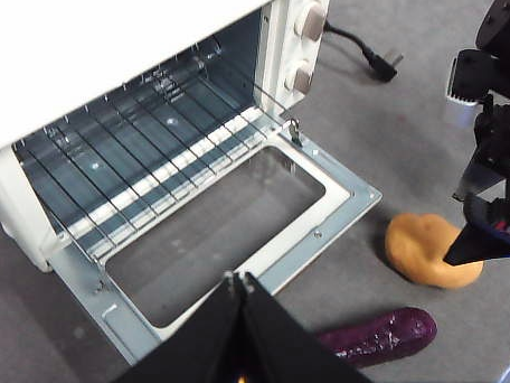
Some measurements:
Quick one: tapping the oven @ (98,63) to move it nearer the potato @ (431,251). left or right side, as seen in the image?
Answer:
left
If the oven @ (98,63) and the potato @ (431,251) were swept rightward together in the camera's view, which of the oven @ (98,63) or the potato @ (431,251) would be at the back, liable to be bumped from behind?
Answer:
the oven
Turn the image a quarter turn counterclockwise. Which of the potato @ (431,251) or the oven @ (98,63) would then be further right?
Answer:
the potato
